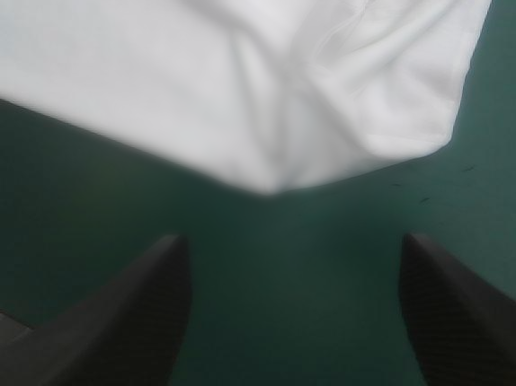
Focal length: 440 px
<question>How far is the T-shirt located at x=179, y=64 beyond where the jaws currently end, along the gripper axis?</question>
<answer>8.6 in</answer>
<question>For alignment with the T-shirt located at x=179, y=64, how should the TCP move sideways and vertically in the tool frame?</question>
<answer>left by 3.1 in, up by 0.7 in</answer>
